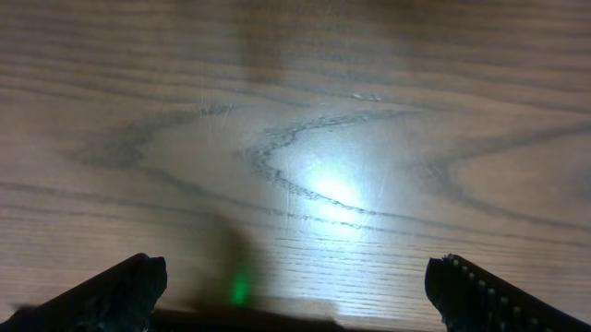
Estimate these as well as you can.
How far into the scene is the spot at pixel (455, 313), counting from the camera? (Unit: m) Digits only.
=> 0.088
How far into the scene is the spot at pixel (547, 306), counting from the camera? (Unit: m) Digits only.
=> 0.064
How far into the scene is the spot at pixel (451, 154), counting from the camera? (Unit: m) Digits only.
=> 0.180
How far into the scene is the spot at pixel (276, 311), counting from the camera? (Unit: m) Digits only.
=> 0.259
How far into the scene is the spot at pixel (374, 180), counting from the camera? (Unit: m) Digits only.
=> 0.192
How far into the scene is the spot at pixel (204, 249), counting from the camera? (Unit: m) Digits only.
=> 0.231
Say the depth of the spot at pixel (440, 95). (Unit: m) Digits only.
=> 0.164
